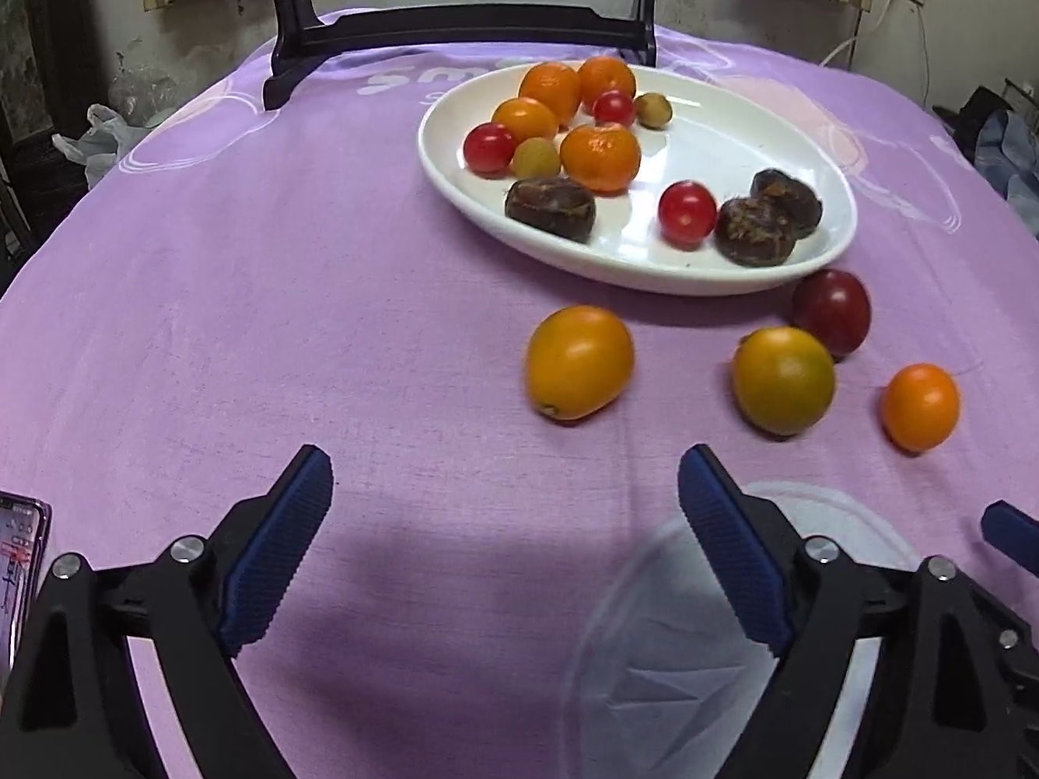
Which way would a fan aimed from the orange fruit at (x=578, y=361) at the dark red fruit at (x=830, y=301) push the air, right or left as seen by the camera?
right
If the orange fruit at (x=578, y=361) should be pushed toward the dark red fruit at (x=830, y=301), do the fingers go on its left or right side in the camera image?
left
